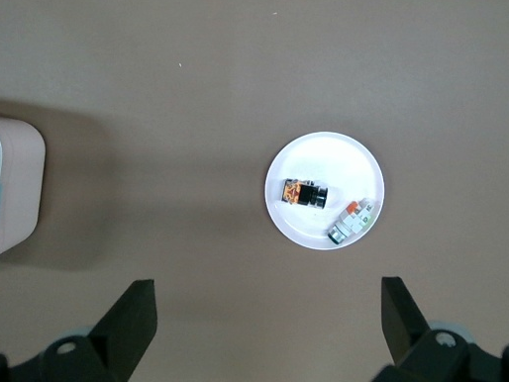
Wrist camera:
Question: From fingertips to the white plate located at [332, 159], what's the distance? Round it.
Answer: 45 centimeters

